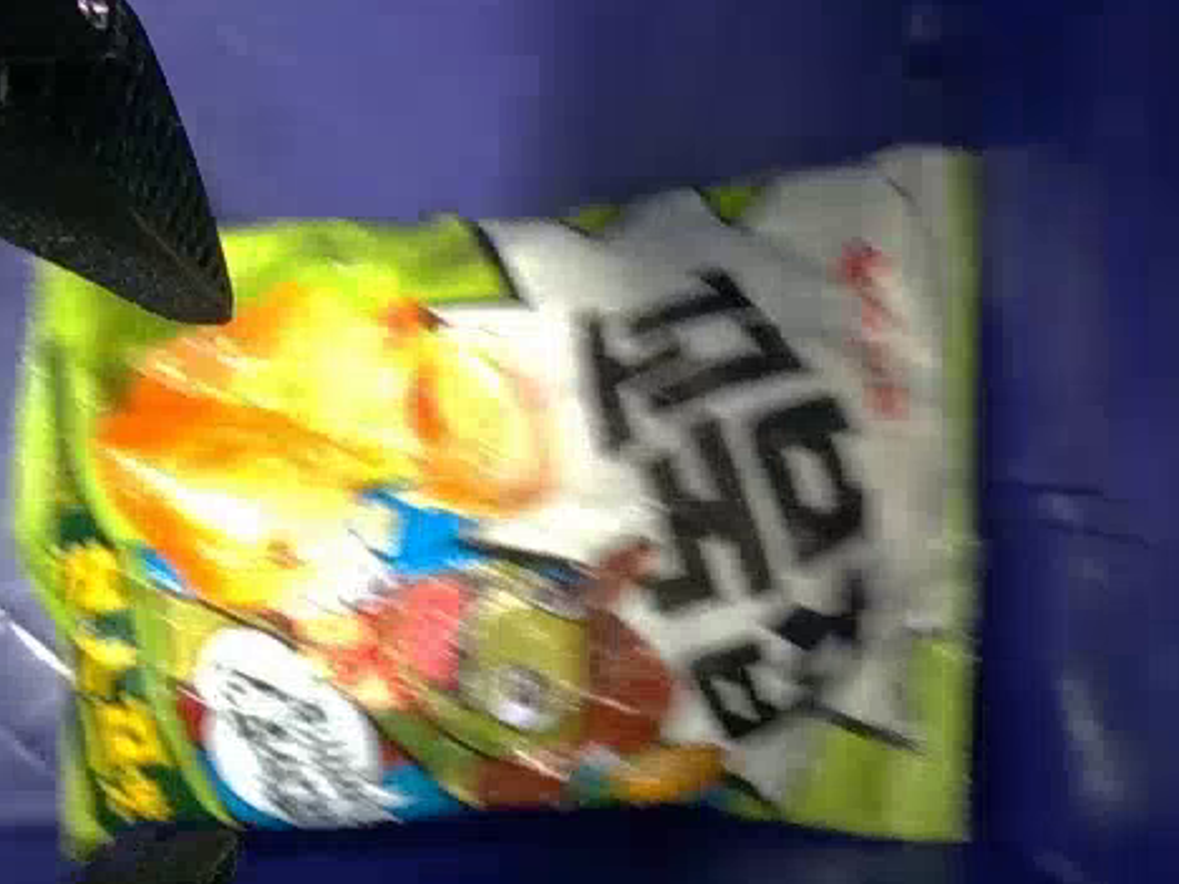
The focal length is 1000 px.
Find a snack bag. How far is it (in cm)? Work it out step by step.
Position in the image: (578, 510)
Opposite edges: (18, 506), (968, 493)
Apparent size = sqrt((968 - 18)^2 + (506 - 493)^2) = 950 px
Actual size: about 22.7 cm
Distance = focal length * actual size / apparent size = 1000 * 22.7 / 950 = 23.9 cm
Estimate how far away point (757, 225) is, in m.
0.236
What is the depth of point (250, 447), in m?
0.217
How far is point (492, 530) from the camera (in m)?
0.216
